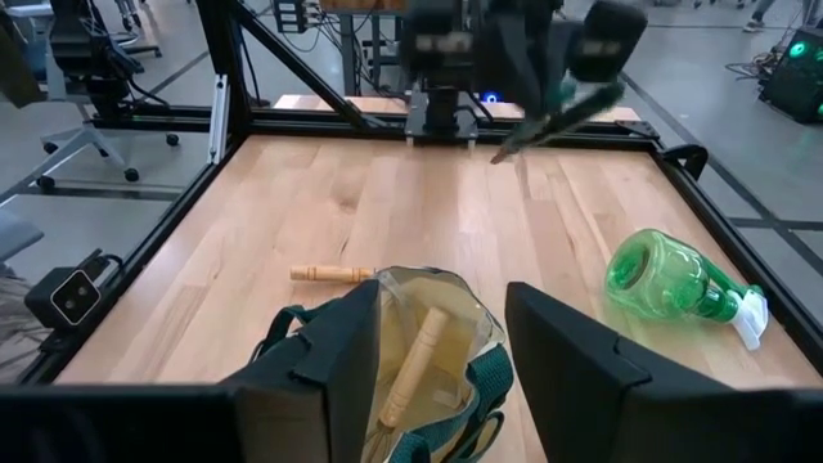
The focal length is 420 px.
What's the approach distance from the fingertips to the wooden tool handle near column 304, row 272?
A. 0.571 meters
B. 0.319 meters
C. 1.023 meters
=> B
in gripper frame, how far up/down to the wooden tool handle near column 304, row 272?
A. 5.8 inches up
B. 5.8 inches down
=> B
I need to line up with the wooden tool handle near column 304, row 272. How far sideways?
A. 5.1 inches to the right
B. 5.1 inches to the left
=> B
